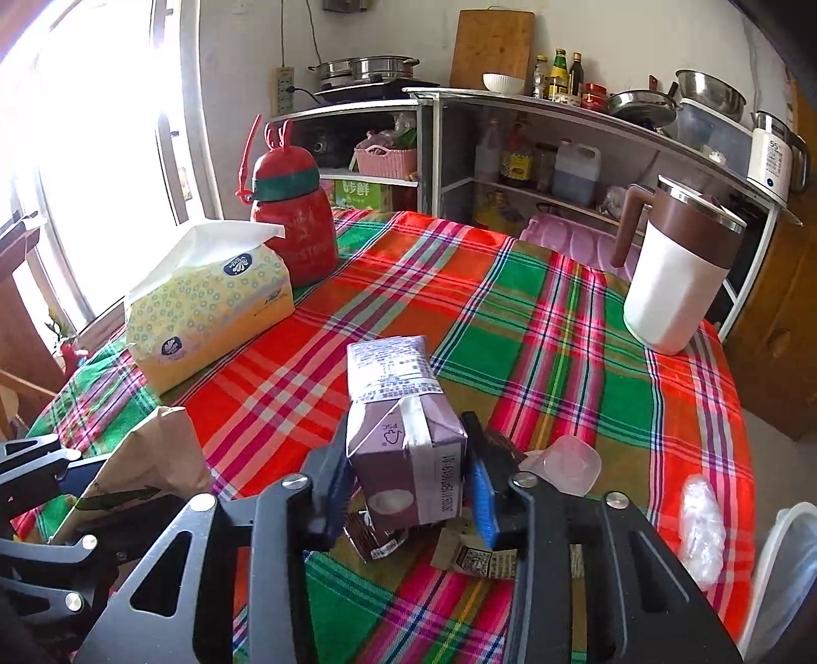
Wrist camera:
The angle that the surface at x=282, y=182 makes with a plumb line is 17 deg.
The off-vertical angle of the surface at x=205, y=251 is 18 deg.
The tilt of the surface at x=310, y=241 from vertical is 9 deg.
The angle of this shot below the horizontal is 41 deg.
